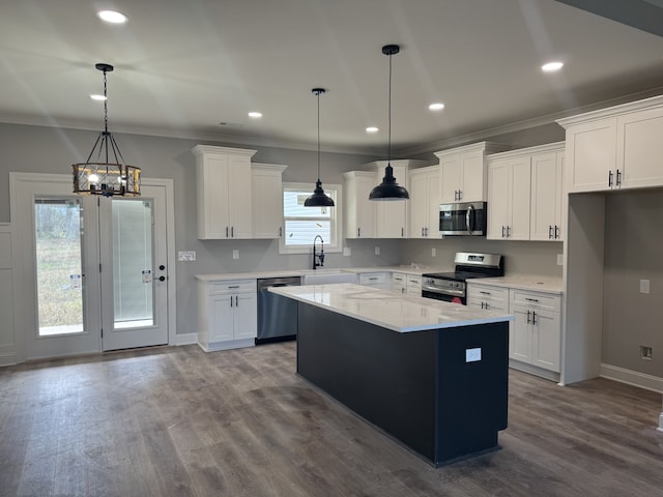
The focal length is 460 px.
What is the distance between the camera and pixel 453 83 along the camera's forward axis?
407cm

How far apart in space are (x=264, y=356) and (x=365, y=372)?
2.19 metres

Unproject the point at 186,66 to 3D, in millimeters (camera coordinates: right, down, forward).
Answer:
(-1134, -1427, 3613)

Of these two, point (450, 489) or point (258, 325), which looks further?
point (258, 325)

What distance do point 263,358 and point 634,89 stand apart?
4.67 m

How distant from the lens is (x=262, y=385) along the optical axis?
14.7ft

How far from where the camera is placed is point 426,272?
246 inches

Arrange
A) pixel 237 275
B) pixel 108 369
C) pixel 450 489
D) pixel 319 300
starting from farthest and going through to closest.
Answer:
pixel 237 275 → pixel 108 369 → pixel 319 300 → pixel 450 489

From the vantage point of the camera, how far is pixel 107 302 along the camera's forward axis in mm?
5625

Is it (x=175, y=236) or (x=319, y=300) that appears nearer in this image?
(x=319, y=300)

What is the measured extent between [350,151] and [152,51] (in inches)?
167

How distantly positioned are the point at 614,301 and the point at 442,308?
2.29 m

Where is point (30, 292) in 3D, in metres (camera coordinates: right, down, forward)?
(-3.44, 0.50, 5.26)

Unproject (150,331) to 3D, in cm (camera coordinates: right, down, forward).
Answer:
(-232, 107, 590)

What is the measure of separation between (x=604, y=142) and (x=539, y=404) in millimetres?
2352

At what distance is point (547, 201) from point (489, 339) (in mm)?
2373

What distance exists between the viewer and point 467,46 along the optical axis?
323 centimetres

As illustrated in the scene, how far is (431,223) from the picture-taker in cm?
648

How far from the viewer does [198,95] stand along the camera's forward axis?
441 centimetres

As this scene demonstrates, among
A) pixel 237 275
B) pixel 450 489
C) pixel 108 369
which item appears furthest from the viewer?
pixel 237 275

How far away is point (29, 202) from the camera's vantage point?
17.1 feet

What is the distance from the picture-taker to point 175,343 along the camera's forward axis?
6039 millimetres
